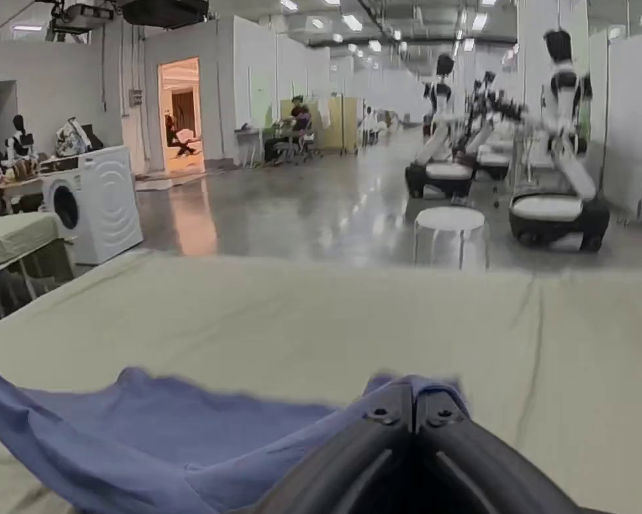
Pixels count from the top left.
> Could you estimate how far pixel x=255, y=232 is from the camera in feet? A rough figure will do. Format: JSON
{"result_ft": 11}
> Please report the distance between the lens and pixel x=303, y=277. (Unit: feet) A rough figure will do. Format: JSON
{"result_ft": 4}
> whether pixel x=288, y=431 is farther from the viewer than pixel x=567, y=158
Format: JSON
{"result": false}
